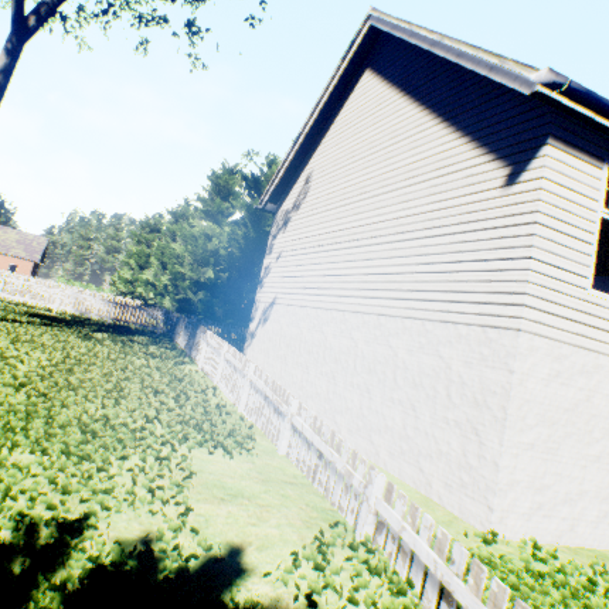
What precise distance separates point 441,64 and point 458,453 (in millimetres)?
7365

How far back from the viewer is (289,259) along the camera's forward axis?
1378cm

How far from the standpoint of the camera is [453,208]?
8077 mm

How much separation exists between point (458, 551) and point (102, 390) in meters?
6.53

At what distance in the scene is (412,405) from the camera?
315 inches

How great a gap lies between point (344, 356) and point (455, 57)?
612 centimetres

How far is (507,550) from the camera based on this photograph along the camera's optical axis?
610cm

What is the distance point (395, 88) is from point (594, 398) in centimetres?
746

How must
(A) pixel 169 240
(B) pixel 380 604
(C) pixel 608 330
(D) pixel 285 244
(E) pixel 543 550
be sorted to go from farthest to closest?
1. (A) pixel 169 240
2. (D) pixel 285 244
3. (C) pixel 608 330
4. (E) pixel 543 550
5. (B) pixel 380 604

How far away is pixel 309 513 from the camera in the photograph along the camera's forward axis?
17.6ft

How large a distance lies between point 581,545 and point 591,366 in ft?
8.03

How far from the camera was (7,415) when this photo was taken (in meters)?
5.60

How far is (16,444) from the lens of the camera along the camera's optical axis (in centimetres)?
493

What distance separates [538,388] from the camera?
6.73 m

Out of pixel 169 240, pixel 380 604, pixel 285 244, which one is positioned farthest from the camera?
pixel 169 240

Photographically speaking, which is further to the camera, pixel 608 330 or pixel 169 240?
pixel 169 240

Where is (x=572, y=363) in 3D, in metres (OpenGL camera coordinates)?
(3.71, -0.78, -7.01)

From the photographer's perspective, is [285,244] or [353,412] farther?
[285,244]

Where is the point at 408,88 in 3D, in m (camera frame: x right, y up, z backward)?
(2.31, 4.86, -10.07)

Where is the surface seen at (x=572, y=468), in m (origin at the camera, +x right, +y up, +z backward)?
(3.64, -2.20, -7.05)

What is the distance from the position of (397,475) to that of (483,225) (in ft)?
14.0

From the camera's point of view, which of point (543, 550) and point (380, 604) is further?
point (543, 550)

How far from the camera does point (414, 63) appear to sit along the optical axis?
33.1 feet
